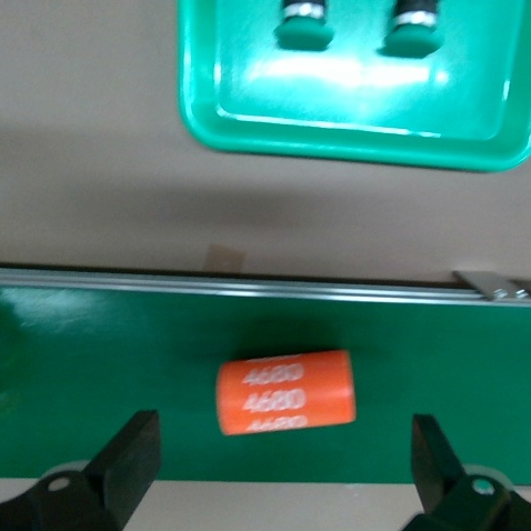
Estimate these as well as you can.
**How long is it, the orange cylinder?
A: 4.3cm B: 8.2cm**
B

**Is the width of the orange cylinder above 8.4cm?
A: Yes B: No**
B

